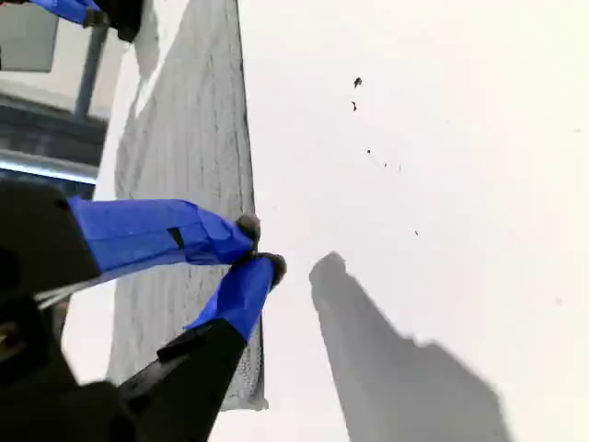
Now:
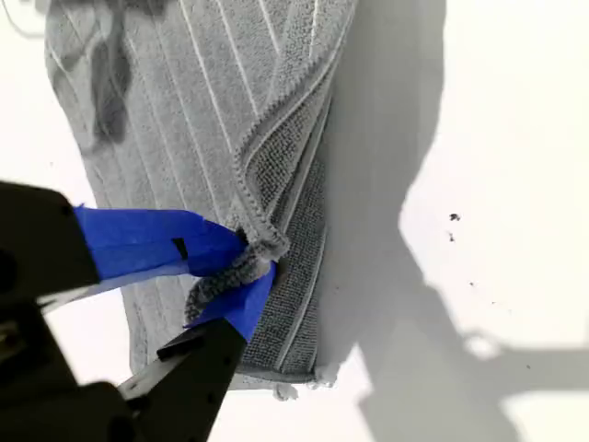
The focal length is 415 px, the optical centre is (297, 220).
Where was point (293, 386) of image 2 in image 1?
hidden
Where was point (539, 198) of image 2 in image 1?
[426, 17]
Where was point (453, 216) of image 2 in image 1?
[356, 82]
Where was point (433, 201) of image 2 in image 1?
[341, 75]
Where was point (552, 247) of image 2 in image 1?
[441, 64]
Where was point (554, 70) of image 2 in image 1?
out of view
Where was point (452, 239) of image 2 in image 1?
[356, 107]
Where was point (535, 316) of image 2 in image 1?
[430, 158]
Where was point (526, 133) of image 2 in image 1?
out of view
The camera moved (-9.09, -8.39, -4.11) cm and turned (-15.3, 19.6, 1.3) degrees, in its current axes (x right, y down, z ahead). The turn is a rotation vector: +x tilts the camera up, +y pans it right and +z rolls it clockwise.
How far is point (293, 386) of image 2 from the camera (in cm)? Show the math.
In image 1: hidden, so can't triangulate
Depth ≈ 22.1 cm
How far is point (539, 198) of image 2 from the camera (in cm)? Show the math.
In image 1: (426, 17)
Lens distortion: small
Without the rotation = (426, 17) rotated by (15.3, -19.6, -1.3) degrees = (283, -132)
Shift in y = -132 − 198 = -330 px
Pixels from centre = -132 − 220 = -352 px
Depth = (focal length × move down − pixels from centre × move ahead) / shift = (415 × (-8.39) − (-352) × (-4.11)) / (-330) = (-3481.85 − 1446.72) / (-330) = -4928.57 / (-330) = 14.9 cm
